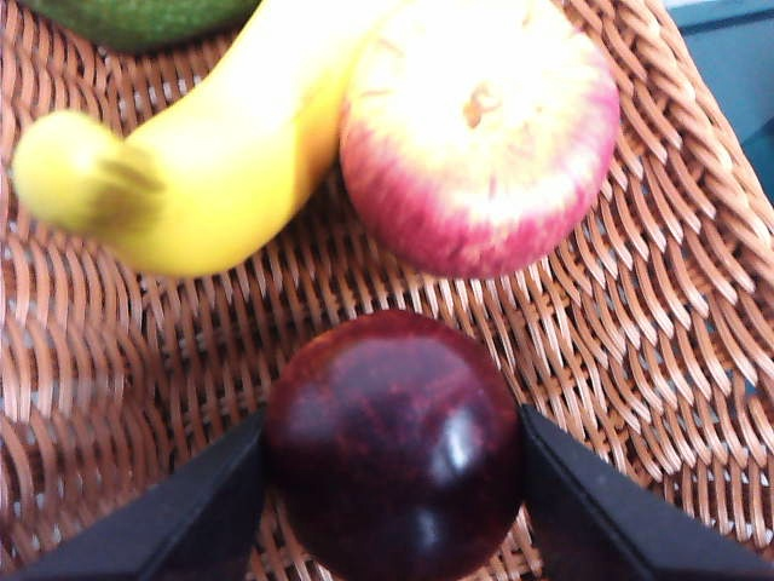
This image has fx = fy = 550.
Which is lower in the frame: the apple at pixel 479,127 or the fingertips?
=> the fingertips
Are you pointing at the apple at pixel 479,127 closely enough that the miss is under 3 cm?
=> no
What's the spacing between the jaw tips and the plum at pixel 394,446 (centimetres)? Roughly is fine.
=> 2 cm
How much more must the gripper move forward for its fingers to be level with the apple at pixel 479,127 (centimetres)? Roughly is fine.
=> 2 cm
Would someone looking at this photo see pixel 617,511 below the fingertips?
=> yes
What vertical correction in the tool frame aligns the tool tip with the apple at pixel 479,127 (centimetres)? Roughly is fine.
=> 6 cm up
